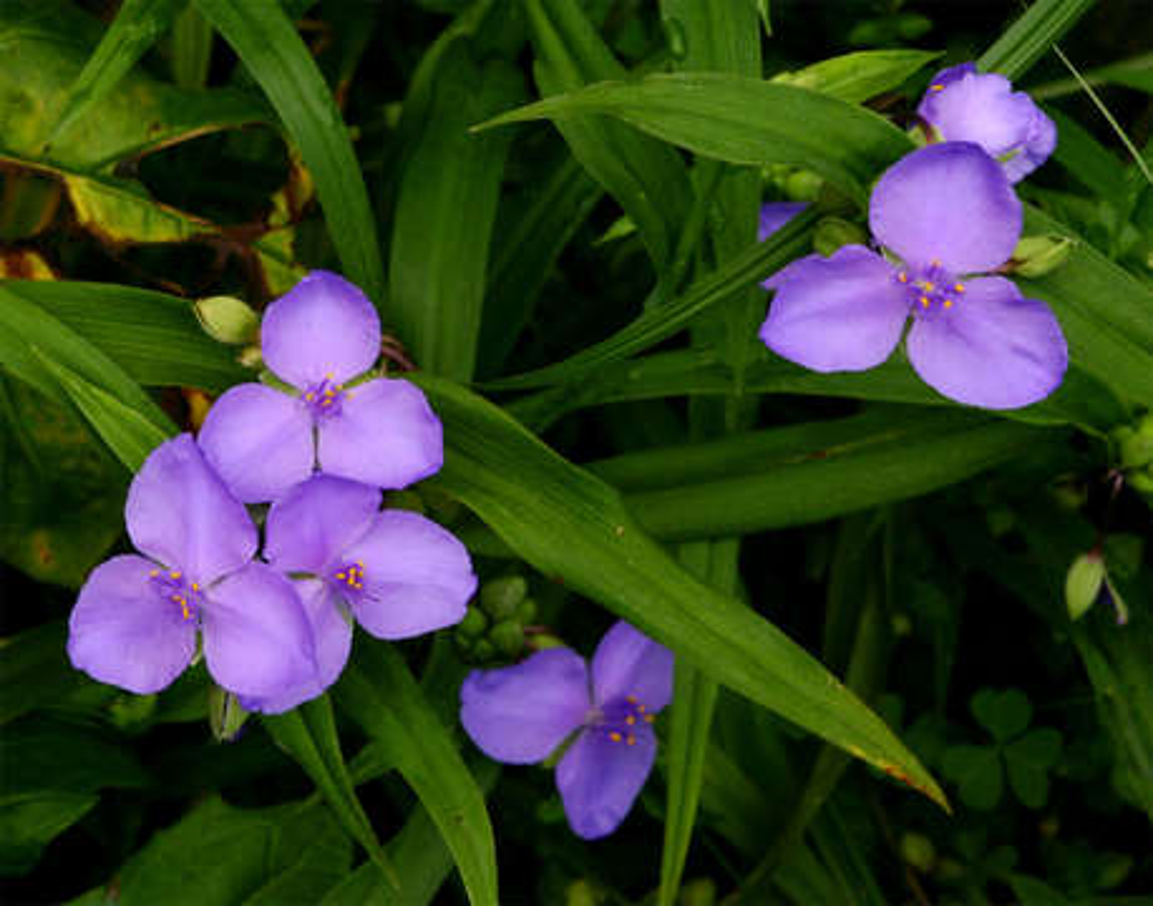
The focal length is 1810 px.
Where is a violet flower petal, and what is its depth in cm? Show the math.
Pixel: (990, 348)
Edges: (907, 346), (1066, 351)
Apparent size = √((1066 − 907)² + (351 − 346)²) = 159 px
True size ≈ 2.1 cm
Distance = focal length × true size ÷ apparent size = 1810 × 2.1 ÷ 159 = 23.9 cm
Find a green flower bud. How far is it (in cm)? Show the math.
Pixel: (1083, 582)
Edges: (1071, 617), (1093, 552)
Apparent size = √((1093 − 1071)² + (617 − 552)²) = 69 px
True size ≈ 1.1 cm
Distance = focal length × true size ÷ apparent size = 1810 × 1.1 ÷ 69 = 28.9 cm
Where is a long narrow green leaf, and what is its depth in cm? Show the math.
Pixel: (645, 577)
Edges: (419, 381), (942, 804)
Apparent size = √((942 − 419)² + (804 − 381)²) = 673 px
True size ≈ 9.4 cm
Distance = focal length × true size ÷ apparent size = 1810 × 9.4 ÷ 673 = 25.3 cm
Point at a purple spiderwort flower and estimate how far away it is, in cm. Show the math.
Pixel: (927, 288)
Edges: (774, 275), (1048, 308)
Apparent size = √((1048 − 774)² + (308 − 275)²) = 276 px
True size ≈ 3.6 cm
Distance = focal length × true size ÷ apparent size = 1810 × 3.6 ÷ 276 = 23.6 cm
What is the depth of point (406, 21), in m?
0.39
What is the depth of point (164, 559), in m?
0.24
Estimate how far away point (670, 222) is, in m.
0.27
